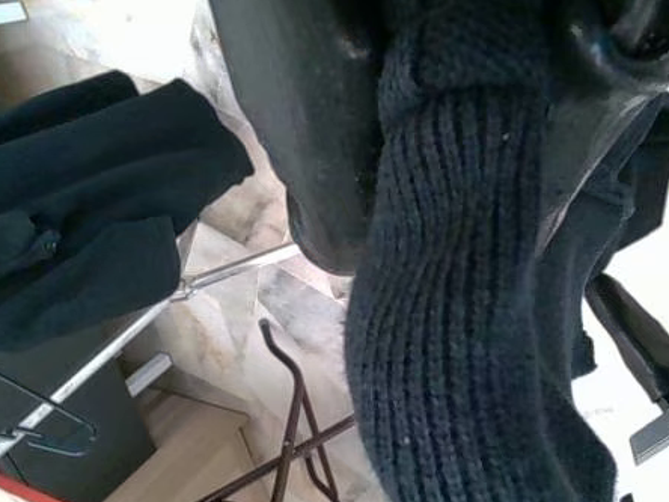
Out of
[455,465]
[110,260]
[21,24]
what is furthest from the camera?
[21,24]

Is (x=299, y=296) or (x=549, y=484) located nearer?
(x=549, y=484)

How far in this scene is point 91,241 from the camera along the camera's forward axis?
0.854 meters

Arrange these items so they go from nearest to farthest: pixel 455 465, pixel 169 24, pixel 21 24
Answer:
pixel 455 465 → pixel 169 24 → pixel 21 24

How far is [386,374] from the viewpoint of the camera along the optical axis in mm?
63

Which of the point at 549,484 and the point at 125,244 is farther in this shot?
the point at 125,244

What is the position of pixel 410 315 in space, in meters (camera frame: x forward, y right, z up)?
(0.063, 0.008, -0.007)

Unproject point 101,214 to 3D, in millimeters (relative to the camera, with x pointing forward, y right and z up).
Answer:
(881, -326, 49)

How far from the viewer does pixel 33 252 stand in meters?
0.808

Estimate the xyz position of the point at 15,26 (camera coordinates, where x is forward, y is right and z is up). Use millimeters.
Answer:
(1469, -719, 506)

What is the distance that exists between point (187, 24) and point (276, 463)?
847 mm

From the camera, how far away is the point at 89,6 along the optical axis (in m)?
1.308

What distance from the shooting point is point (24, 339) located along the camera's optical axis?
793 mm

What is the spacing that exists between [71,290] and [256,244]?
0.546m

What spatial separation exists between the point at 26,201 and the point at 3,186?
32 mm

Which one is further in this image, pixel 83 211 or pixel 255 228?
pixel 255 228

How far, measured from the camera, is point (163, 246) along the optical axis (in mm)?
907

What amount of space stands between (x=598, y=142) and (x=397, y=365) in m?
0.038

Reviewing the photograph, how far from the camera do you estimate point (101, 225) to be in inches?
34.45

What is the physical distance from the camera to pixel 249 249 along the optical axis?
1.354 meters

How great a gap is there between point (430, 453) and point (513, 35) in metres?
0.047

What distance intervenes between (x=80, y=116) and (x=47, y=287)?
0.311 meters

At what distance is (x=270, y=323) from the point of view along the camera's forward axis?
1436mm
